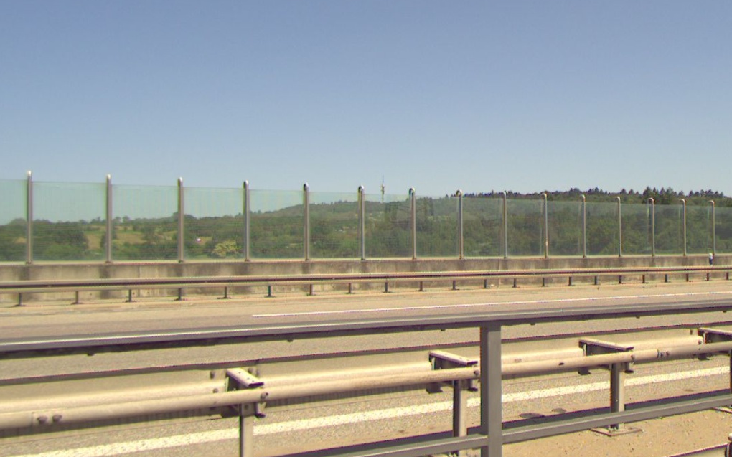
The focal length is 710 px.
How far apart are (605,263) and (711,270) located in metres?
7.83

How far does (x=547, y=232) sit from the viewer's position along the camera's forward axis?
28.1 m

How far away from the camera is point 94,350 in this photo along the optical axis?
10703 mm

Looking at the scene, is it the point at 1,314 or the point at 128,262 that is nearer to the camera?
the point at 1,314

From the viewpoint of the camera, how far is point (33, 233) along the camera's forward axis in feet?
69.9

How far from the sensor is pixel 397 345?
33.3 feet

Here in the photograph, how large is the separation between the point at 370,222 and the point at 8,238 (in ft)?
131

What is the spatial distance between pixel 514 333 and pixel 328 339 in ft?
9.74

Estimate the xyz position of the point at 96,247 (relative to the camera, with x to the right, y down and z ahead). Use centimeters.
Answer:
(-775, 53, 2195)

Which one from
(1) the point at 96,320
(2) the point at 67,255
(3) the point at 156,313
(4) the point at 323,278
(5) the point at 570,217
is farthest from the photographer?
(5) the point at 570,217

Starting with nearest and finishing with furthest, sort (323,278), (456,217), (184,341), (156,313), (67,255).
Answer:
(184,341) → (156,313) → (67,255) → (323,278) → (456,217)

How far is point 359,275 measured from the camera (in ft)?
77.5

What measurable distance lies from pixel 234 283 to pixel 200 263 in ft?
3.89

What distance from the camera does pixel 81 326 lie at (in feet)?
45.5

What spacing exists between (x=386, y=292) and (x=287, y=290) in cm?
313

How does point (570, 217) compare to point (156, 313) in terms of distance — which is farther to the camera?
point (570, 217)

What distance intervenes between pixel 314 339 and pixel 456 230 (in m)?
16.0

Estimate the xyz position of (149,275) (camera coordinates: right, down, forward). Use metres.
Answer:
(-6.06, 1.28, 21.21)

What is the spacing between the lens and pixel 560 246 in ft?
93.2

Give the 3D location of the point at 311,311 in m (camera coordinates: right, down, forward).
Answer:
(-1.20, 1.81, 16.54)

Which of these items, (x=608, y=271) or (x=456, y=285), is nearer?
(x=456, y=285)

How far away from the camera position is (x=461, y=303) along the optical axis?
1771 cm

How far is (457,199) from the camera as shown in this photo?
2654cm
